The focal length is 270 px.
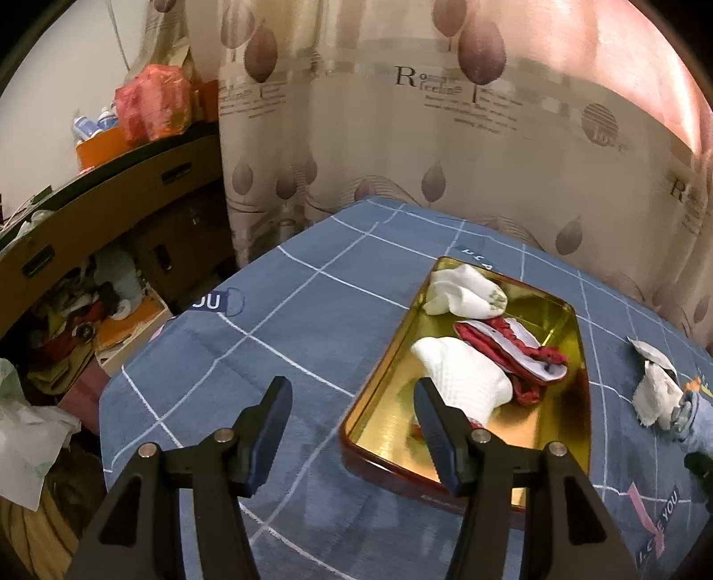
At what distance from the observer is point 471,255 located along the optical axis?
1.264ft

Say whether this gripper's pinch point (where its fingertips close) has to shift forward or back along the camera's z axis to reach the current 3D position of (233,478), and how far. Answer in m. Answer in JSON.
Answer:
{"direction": "back", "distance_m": 0.072}

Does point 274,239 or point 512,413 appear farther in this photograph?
point 274,239

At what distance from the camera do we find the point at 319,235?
1.276 feet

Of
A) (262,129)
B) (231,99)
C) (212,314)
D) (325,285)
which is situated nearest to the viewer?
(212,314)

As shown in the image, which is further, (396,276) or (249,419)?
(396,276)

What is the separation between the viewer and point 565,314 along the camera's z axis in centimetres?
23.7

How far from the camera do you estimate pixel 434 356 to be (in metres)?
0.188

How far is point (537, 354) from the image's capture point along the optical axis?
0.653 ft

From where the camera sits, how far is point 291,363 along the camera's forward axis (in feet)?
0.772

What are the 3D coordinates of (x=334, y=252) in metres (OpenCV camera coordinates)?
(-0.024, -0.075, 0.367)

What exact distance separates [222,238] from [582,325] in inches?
35.71

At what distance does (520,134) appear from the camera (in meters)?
0.320

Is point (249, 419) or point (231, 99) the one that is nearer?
point (249, 419)

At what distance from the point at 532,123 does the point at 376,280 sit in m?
0.373

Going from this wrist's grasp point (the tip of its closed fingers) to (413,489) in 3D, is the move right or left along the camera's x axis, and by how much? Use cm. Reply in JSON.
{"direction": "right", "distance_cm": 3.6}

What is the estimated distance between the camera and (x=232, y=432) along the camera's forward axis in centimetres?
7.4

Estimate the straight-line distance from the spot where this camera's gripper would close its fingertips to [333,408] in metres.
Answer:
0.087

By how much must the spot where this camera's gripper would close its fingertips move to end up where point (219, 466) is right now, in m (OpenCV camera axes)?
(-0.035, 0.008, -0.072)

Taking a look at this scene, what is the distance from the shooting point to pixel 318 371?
0.754ft

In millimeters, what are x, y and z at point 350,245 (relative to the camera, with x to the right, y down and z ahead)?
(-1, -89, 384)

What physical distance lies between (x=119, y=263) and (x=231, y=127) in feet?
1.867

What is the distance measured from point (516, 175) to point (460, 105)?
0.503 feet

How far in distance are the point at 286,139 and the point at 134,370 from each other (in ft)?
1.870

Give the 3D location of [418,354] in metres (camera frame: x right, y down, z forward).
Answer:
(0.048, 0.033, 0.191)

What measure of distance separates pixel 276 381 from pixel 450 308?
18.6 centimetres

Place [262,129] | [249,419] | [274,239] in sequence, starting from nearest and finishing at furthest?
[249,419], [262,129], [274,239]
